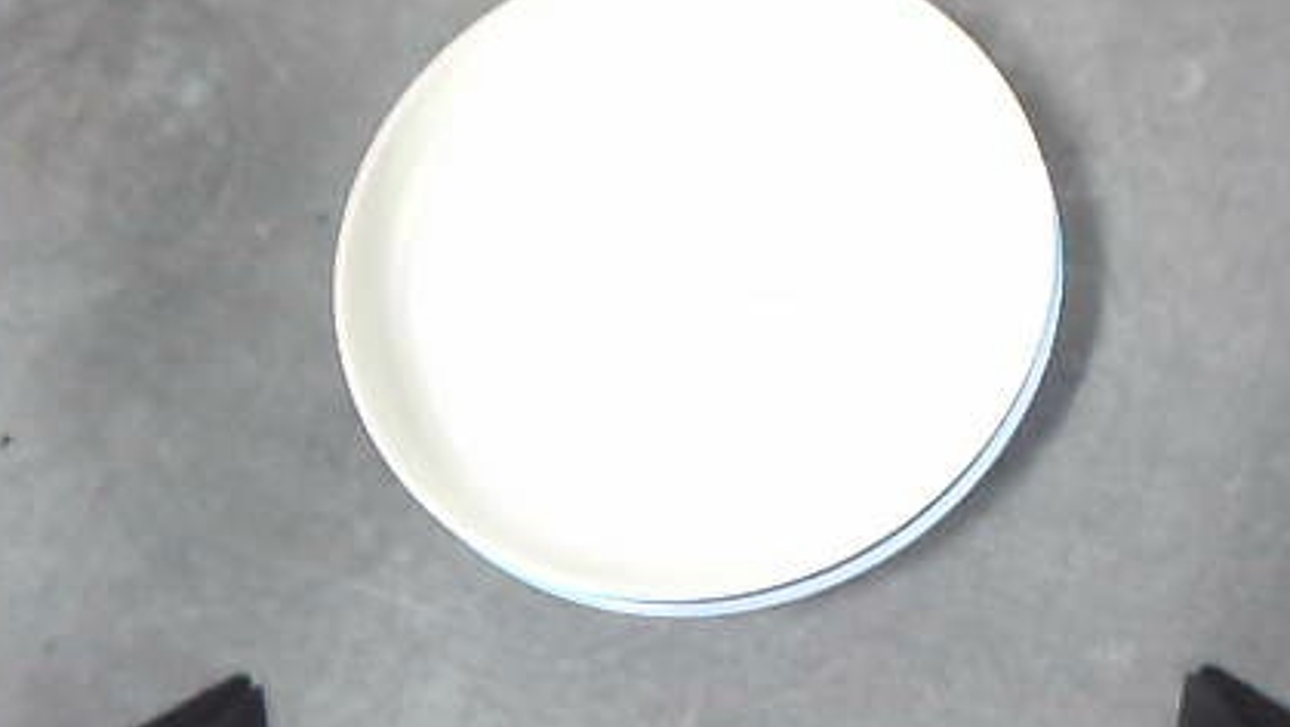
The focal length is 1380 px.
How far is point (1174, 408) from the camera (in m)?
0.377
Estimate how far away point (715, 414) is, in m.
0.398
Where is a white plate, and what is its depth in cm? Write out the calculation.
Position in the image: (700, 266)
Endpoints: (334, 277), (1063, 277)
Size in the image = 1063 - 334 = 729 px
Physical size ≈ 21.3 cm
Distance = focal length · physical size / size in the image = 1380 · 21.3 / 729 = 40.3 cm
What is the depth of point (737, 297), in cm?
41.2
